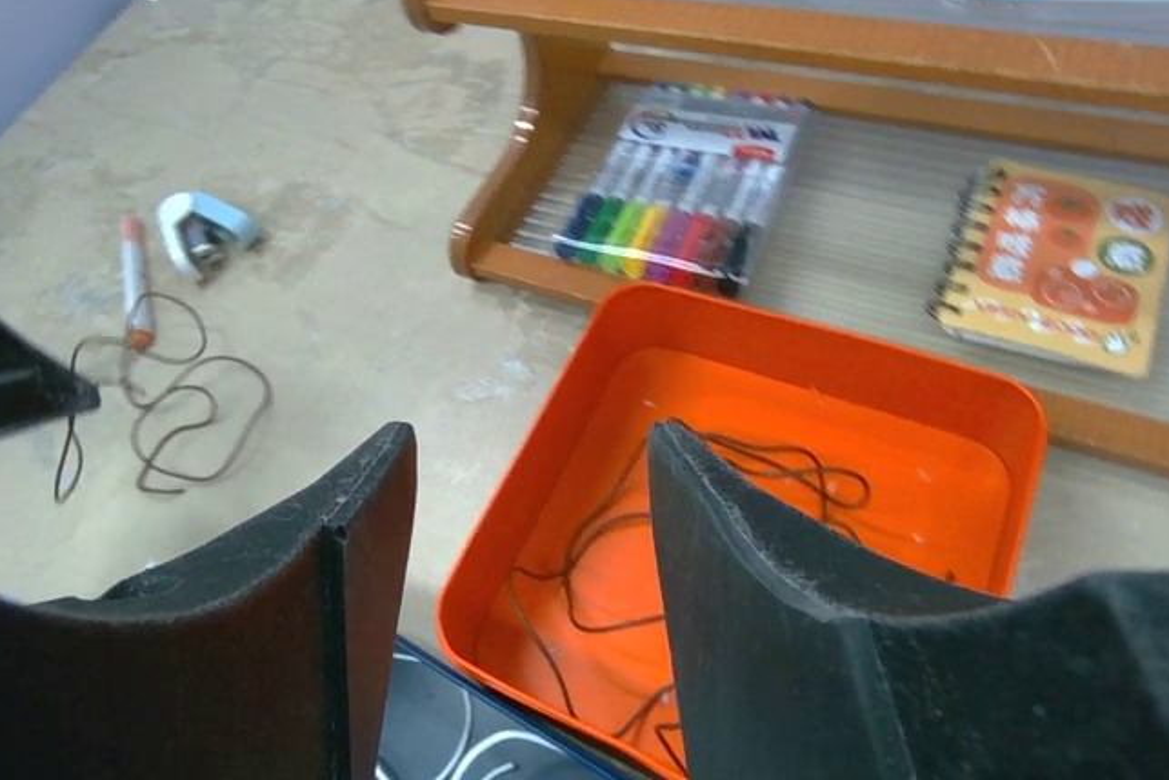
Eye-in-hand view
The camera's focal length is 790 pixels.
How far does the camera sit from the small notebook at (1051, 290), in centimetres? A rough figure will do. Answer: 34
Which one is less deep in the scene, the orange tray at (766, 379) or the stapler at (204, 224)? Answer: orange tray
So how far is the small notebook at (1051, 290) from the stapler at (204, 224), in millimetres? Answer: 486
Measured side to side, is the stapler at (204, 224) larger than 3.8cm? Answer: Yes
